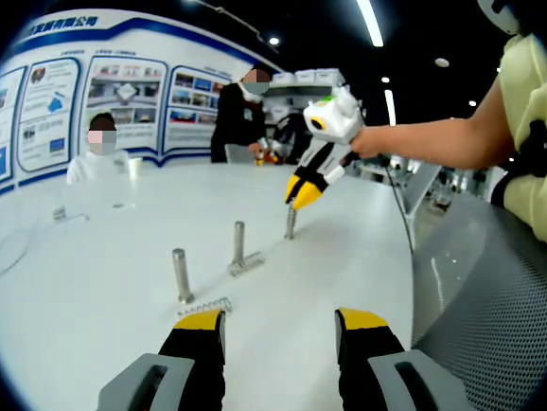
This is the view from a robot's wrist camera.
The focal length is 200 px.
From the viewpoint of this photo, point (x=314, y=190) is 11.8 inches away.
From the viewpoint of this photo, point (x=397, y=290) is 8.6 inches away.
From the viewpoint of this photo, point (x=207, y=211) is 16.7 inches away.
